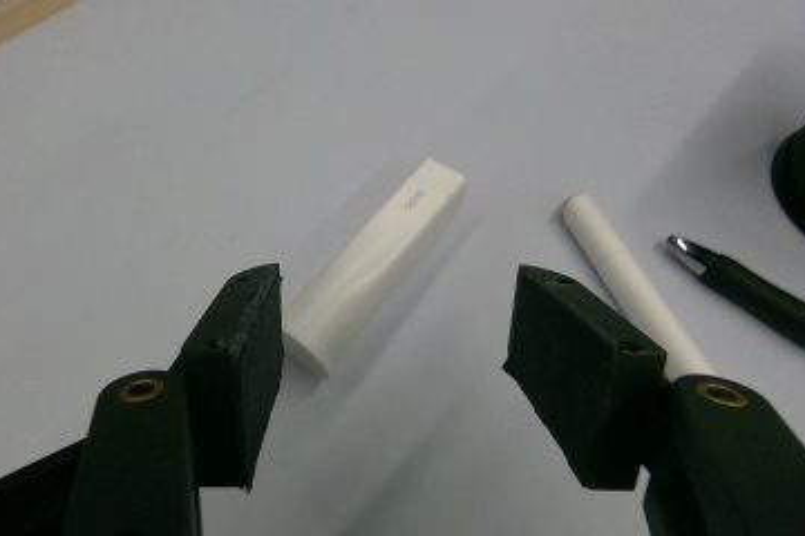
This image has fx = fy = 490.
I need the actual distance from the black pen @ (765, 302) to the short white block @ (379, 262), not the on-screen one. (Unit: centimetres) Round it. About 13 cm
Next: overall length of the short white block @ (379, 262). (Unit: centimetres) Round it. About 9 cm
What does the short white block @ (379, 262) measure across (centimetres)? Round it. About 2 cm
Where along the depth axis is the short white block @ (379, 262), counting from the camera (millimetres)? About 165 mm
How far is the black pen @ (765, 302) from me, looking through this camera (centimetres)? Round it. About 16 cm
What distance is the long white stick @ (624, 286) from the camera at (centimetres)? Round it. About 17 cm
